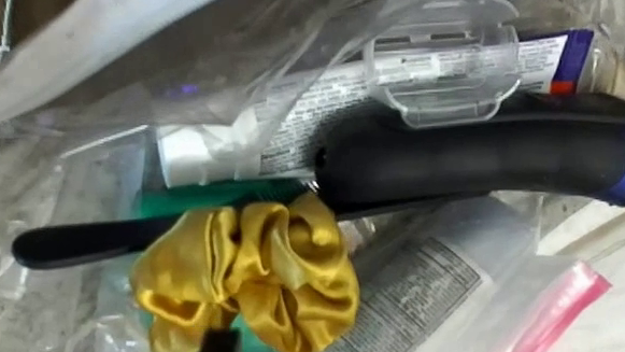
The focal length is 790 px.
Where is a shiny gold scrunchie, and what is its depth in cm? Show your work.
Pixel: (256, 279)
Edge pixels: (136, 301), (354, 270)
Span in the image = √((354 − 136)² + (301 − 270)²) = 220 px
Real span ≈ 8.2 cm
Distance from the camera = focal length × real span ÷ span in the image = 790 × 8.2 ÷ 220 = 29.4 cm
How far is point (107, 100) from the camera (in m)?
0.251
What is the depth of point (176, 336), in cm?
29.6
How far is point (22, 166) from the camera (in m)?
0.265
